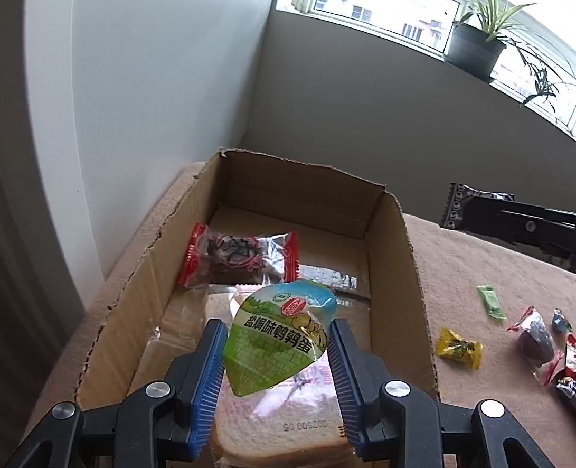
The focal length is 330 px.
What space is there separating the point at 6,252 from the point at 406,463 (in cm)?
26.3

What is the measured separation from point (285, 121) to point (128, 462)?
778 mm

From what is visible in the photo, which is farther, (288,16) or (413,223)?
(288,16)

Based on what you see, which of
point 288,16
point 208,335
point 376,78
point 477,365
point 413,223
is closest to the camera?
point 208,335

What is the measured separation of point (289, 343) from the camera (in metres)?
0.104

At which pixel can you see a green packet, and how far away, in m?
(492,301), 0.296 m

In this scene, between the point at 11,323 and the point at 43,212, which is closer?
the point at 43,212

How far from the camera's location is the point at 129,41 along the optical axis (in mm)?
174

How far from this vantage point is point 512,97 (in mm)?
626

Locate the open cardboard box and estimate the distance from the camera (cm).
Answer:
(397, 252), 24.5 cm

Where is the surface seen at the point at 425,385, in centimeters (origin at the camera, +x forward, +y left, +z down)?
(15.1, -7.5, 8.1)

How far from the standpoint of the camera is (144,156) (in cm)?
26.6

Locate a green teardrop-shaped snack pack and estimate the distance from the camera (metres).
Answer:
(277, 335), 0.105 metres

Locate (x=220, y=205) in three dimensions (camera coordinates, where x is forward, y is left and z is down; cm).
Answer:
(31.5, 6.7, -2.9)

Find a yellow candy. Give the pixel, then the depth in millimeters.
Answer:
(459, 348), 236 millimeters

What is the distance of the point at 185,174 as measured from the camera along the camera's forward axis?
373 mm

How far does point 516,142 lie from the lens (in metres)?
0.693

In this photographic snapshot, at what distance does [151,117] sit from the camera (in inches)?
10.06

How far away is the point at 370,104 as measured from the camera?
70.5cm

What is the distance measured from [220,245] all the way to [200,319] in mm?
55

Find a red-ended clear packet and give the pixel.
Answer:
[239,255]

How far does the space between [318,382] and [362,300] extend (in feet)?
0.387

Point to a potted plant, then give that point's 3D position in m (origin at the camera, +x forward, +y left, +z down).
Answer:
(476, 46), at (0.579, -0.448, -0.444)
